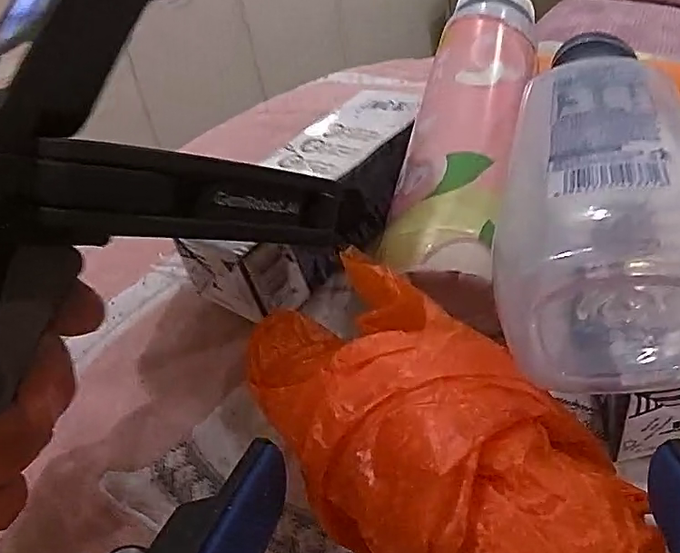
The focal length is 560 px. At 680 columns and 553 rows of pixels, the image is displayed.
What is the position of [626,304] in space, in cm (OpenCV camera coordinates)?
(6.2, 0.6, 11.1)

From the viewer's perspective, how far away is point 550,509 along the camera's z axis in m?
0.093

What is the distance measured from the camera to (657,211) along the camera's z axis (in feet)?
0.359

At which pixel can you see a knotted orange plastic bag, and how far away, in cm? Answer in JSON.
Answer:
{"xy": [473, 490], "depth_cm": 9.7}

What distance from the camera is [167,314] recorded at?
27.5 cm

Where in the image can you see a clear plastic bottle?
(609,227)

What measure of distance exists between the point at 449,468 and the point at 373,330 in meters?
0.062

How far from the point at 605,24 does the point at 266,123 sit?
100.7 cm

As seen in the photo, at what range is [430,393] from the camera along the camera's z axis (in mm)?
112

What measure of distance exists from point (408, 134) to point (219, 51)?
110.4cm

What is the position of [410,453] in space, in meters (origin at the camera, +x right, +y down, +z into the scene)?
(0.013, 0.034, 0.103)

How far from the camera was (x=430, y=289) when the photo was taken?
17.6 cm

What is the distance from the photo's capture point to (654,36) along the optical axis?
0.956 m

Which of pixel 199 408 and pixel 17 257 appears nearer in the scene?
pixel 17 257

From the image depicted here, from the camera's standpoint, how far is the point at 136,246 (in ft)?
1.101

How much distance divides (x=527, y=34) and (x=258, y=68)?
1.194 m

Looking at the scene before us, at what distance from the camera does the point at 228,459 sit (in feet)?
0.651

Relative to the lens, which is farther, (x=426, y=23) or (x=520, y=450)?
(x=426, y=23)

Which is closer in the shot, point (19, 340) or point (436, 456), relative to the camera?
point (436, 456)
